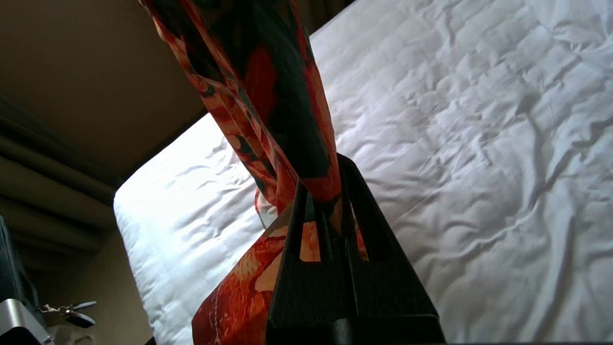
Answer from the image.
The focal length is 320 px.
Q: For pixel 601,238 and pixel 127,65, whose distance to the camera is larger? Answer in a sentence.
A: That's pixel 127,65.
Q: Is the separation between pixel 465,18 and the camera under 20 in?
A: Nope
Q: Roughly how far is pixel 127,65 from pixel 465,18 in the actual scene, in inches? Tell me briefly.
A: approx 52.9 in
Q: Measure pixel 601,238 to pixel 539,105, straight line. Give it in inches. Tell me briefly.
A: Roughly 10.8 in.
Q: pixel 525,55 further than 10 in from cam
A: Yep
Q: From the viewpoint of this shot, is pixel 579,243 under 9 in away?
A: Nope
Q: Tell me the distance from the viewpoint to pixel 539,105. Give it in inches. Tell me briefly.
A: About 25.1 in.
